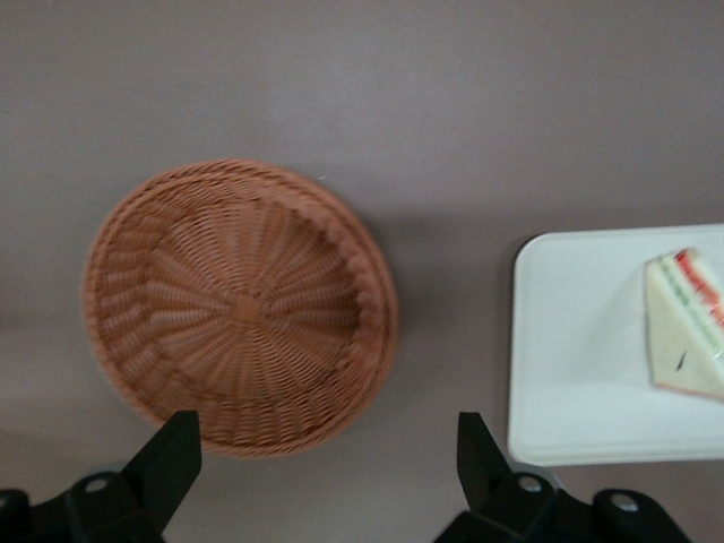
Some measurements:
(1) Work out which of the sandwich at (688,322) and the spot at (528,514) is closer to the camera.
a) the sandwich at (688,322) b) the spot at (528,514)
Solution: b
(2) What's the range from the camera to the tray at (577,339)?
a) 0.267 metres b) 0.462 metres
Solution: b
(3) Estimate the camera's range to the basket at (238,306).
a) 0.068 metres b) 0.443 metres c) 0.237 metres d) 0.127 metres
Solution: b
